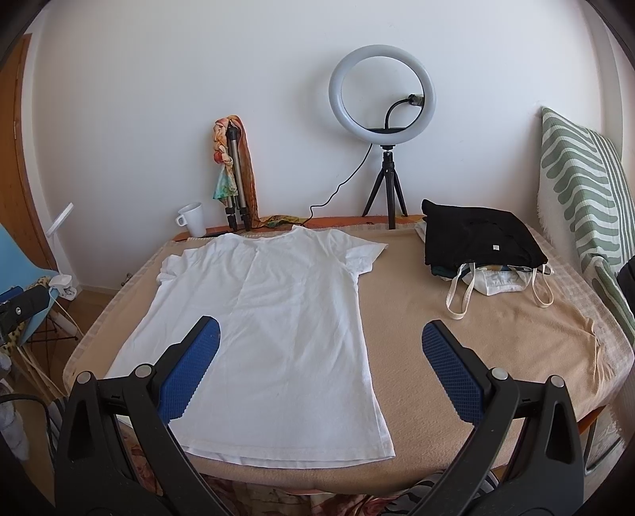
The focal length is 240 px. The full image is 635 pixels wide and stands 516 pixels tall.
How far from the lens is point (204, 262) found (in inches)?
21.15

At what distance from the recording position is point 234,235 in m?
0.627

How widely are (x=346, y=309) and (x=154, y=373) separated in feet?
1.009

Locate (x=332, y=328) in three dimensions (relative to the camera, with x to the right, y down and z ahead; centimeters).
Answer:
(2.0, 10.2, 32.2)

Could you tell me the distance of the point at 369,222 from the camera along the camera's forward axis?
666mm

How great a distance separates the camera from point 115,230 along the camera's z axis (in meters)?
0.814

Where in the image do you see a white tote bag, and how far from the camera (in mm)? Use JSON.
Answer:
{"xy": [504, 282], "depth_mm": 341}

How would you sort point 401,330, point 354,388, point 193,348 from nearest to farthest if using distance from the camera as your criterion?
point 193,348 → point 354,388 → point 401,330

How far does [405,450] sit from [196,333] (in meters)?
0.224

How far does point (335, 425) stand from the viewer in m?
0.205

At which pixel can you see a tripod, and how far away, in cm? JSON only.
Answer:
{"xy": [389, 176], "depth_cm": 57.6}

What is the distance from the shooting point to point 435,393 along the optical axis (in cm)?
21.9

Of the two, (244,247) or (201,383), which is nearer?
(201,383)

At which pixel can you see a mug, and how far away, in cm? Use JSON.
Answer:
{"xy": [193, 218], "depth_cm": 67.3}

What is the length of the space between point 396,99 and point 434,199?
30.8 cm

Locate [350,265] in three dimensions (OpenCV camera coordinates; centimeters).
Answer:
(6.0, 2.2, 44.8)

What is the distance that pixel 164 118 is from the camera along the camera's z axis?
22.44 inches

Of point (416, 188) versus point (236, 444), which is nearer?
point (236, 444)

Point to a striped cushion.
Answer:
[584,191]

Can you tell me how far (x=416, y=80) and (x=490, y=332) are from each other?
0.593 meters

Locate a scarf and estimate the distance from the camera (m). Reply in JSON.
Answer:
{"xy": [224, 182], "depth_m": 0.617}

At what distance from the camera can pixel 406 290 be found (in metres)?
0.385
